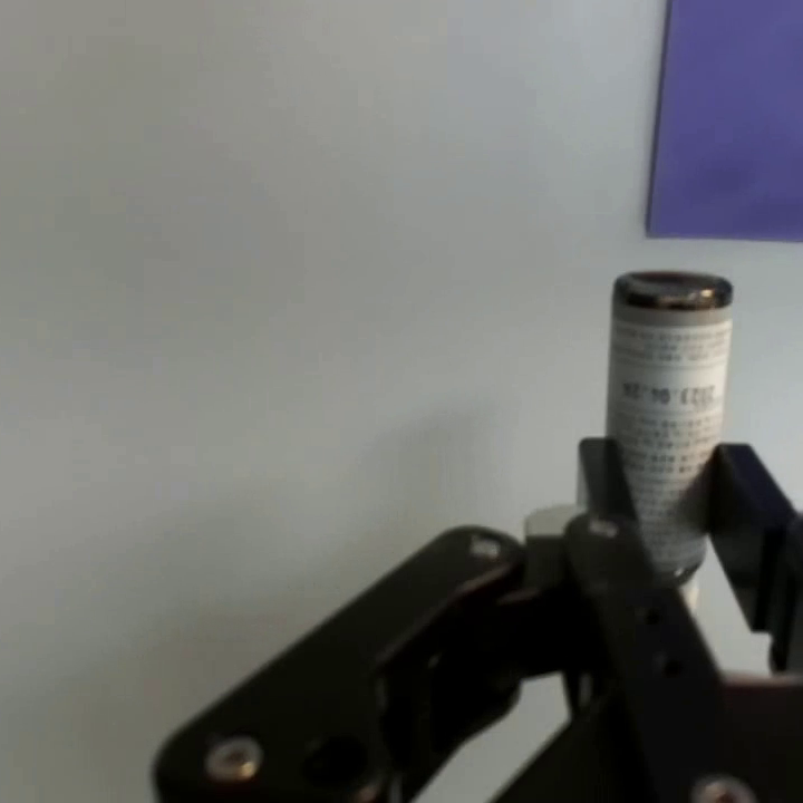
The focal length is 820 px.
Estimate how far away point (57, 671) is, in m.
0.33
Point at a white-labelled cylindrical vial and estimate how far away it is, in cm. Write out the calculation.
Location: (669, 347)
Opposite edges: (607, 422), (721, 429)
Size in pixels = sqrt((721 - 607)^2 + (429 - 422)^2) = 114 px
Physical size ≈ 2.3 cm
Distance from the camera = focal length * physical size / size in pixels = 820 * 2.3 / 114 = 16.5 cm
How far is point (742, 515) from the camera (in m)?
0.15
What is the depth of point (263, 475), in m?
0.29
